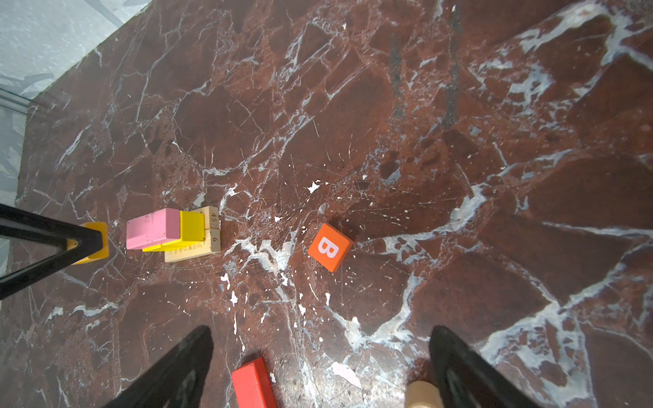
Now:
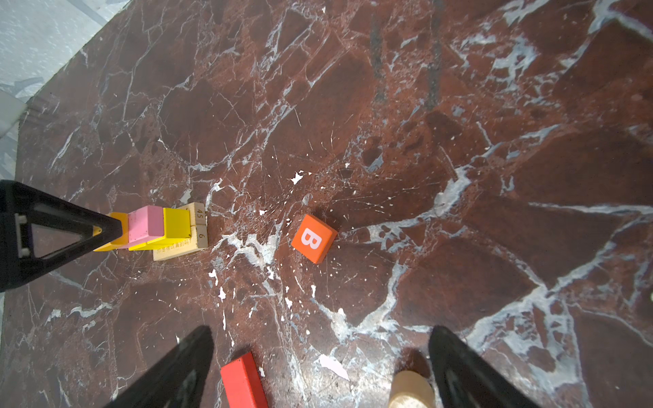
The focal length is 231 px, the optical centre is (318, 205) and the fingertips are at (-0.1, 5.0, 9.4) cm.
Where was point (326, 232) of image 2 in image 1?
[344, 242]
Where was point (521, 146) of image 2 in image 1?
[536, 168]
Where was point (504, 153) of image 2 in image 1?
[519, 174]
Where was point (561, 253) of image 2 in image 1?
[573, 272]
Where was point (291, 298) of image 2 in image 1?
[305, 304]
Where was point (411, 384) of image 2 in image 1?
[425, 394]
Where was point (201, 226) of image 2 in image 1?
[215, 230]
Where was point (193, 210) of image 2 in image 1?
[207, 214]
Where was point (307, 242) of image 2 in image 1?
[324, 250]
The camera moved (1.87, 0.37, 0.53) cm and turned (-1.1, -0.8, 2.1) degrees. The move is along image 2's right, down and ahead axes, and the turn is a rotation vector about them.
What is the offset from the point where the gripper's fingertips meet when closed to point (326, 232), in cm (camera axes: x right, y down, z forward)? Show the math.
Match in image 1: (344, 242)
Lens distortion: small
With the camera's turn undone = (344, 242) rotated by (1.1, 0.8, -2.1) degrees = (348, 236)
Disparity in x = 348 - 326 = 22 px
Pixels from centre = 348 - 318 = 30 px
Depth = (focal length * move right - pixels from centre * move ahead) / disparity = (231 * 1.87 - 30 * 0.53) / 22 = (431.97 - 15.9) / 22 = 416.07 / 22 = 18.9 cm
Right of the camera = (x - centre x) * depth / focal length = (326 - 318) * 18.9 / 231 = 0.7 cm
Down from the camera = (y - centre y) * depth / focal length = (232 - 205) * 18.9 / 231 = 2.2 cm
Offset = (right, down, depth) - fingertips = (0.7, 2.2, 18.9) - (-0.1, 5.0, 9.4) = (0.8, -2.8, 9.5) cm
Is that point where the fingertips would close? no
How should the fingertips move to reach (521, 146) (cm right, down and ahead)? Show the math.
Match in image 1: (536, 168)
Lens distortion: small
With the camera's turn undone = (536, 168) rotated by (1.1, 0.8, -2.1) degrees = (541, 155)
Disparity in x = 541 - 521 = 20 px
Pixels from centre = 541 - 318 = 223 px
Depth = (focal length * move right - pixels from centre * move ahead) / disparity = (231 * 1.87 - 223 * 0.53) / 20 = (431.97 - 118.19) / 20 = 313.78 / 20 = 15.7 cm
Right of the camera ~ 13.9 cm
Down from the camera ~ -3.8 cm
Offset = (right, down, depth) - fingertips = (13.9, -3.8, 15.7) - (-0.1, 5.0, 9.4) = (14.0, -8.8, 6.3) cm
Is that point where the fingertips would close? no
